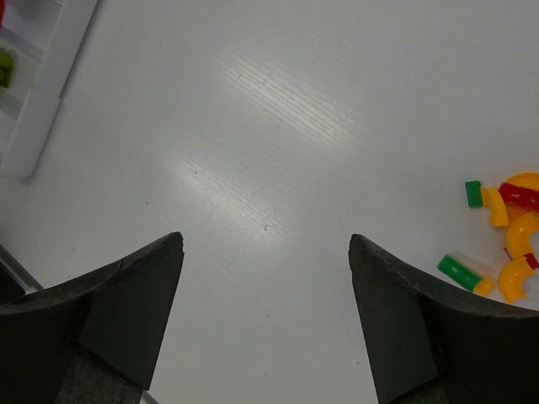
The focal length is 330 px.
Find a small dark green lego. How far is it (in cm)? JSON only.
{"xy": [472, 185], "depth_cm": 29.5}
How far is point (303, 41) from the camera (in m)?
0.343
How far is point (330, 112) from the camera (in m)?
0.338
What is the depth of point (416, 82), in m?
0.312
